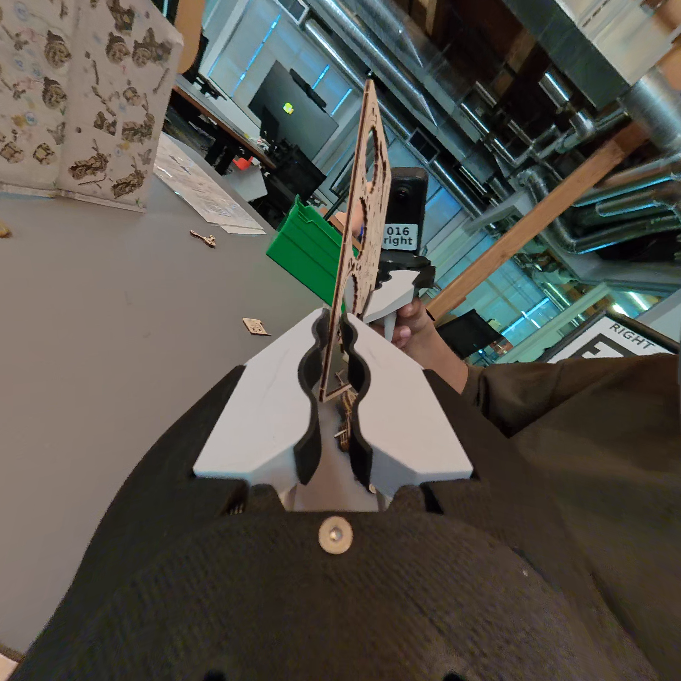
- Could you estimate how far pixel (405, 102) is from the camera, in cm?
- 461.6 cm
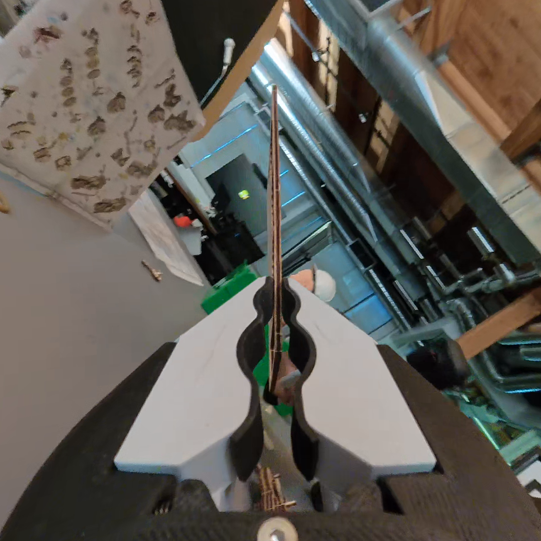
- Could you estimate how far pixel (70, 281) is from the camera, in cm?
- 24.1 cm
